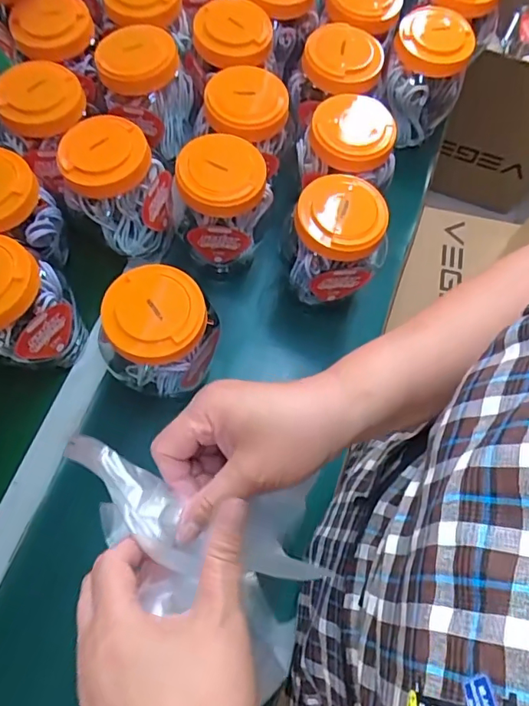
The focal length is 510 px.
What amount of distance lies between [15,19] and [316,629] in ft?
2.372

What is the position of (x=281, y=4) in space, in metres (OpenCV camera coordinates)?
(0.021, -0.432, 0.631)

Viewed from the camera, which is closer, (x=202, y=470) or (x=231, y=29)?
(x=202, y=470)

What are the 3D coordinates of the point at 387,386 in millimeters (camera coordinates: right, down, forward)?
(72, 20, 297)

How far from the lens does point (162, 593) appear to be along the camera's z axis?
0.881ft

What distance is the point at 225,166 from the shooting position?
52.5cm

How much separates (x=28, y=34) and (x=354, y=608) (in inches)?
26.98

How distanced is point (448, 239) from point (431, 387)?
1162 millimetres

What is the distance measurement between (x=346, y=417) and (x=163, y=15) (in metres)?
0.574

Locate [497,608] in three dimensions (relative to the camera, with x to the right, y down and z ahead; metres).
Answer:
(0.078, 0.086, 0.170)

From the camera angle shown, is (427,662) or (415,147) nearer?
(427,662)

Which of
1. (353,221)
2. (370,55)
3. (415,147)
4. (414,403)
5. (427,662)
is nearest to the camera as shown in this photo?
(427,662)

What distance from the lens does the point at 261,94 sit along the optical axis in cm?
57.0

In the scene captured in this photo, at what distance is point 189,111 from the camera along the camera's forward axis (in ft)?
2.223

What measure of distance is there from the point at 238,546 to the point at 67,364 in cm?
42.5

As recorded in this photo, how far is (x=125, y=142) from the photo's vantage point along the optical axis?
53.0cm

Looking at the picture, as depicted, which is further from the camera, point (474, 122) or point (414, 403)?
point (474, 122)

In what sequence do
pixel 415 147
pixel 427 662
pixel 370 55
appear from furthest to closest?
pixel 415 147 → pixel 370 55 → pixel 427 662

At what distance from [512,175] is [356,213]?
150.6cm

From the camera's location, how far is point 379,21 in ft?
2.109

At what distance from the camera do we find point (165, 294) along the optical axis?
46.8 cm

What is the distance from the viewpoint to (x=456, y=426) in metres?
0.241

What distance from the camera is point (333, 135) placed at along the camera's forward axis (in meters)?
0.565
